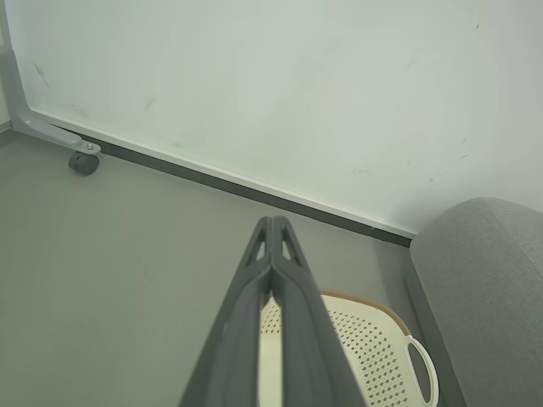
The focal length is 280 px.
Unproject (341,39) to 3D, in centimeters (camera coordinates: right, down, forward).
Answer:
(14.4, -33.7, 56.3)

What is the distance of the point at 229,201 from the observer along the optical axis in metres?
0.783

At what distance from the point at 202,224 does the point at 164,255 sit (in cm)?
13.2

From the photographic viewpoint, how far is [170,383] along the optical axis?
0.425m

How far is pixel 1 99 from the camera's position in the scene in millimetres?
566

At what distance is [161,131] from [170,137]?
0.087 ft

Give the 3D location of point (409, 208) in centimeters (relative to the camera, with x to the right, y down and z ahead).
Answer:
(41.1, 1.6, 80.5)

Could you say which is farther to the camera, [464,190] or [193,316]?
[464,190]

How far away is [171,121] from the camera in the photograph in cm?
68.8

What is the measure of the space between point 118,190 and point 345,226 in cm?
65.2

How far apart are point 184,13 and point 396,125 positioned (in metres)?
0.528

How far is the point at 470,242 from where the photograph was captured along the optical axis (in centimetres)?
56.6

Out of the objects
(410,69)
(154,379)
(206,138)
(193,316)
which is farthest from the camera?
(206,138)

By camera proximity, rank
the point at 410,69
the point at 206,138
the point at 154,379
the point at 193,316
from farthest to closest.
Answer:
the point at 206,138 > the point at 410,69 > the point at 193,316 > the point at 154,379

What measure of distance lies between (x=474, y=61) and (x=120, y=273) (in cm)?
85.5

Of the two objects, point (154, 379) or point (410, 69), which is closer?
point (154, 379)

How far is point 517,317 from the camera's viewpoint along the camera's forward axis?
0.433 meters

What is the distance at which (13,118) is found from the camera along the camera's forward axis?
60.1 centimetres

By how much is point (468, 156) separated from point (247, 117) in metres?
0.576

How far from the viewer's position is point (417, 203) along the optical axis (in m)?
0.791

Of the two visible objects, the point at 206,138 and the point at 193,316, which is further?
the point at 206,138

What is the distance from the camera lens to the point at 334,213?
813 millimetres

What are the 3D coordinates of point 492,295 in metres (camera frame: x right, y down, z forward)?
(0.411, 0.170, 0.483)
